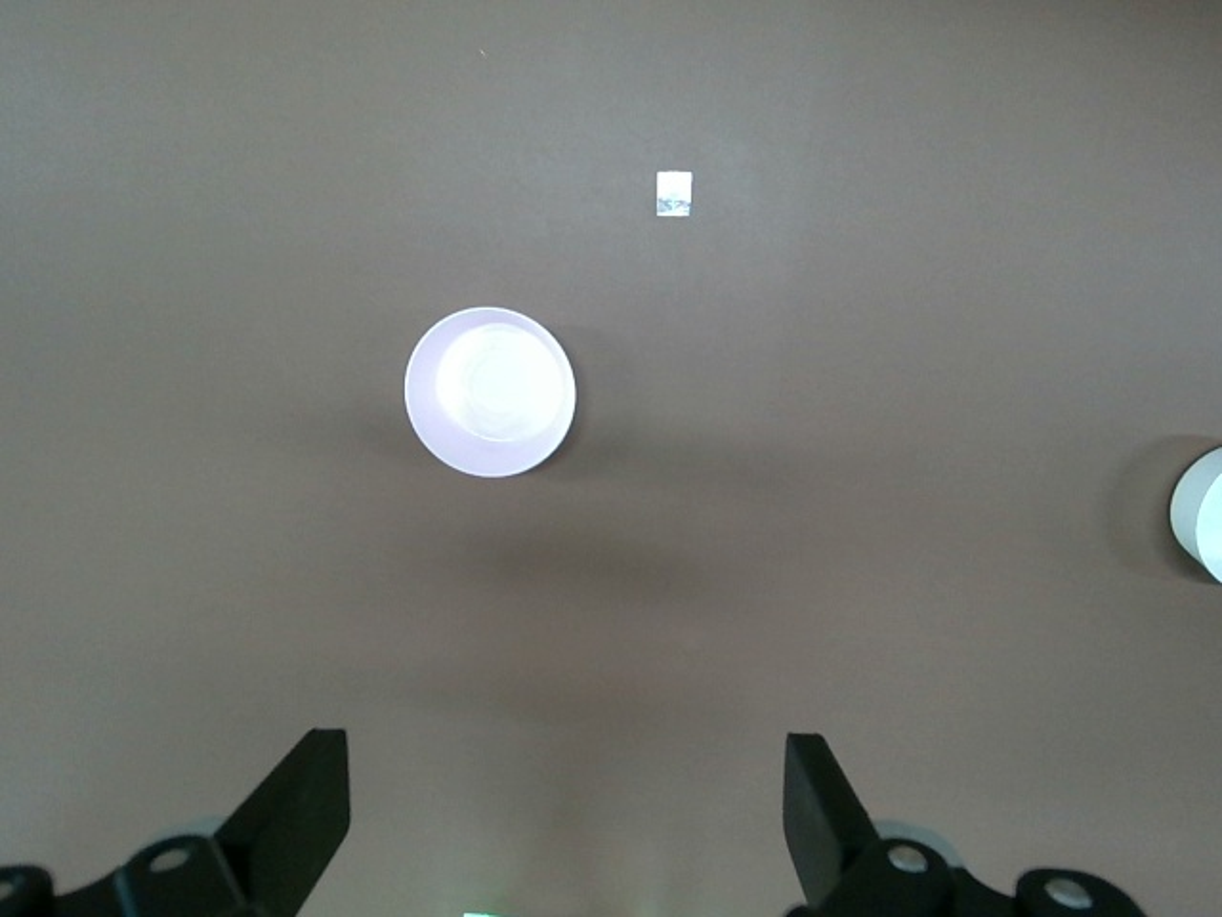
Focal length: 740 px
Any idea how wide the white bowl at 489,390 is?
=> In reality, the white bowl at 489,390 is 0.124 m wide.
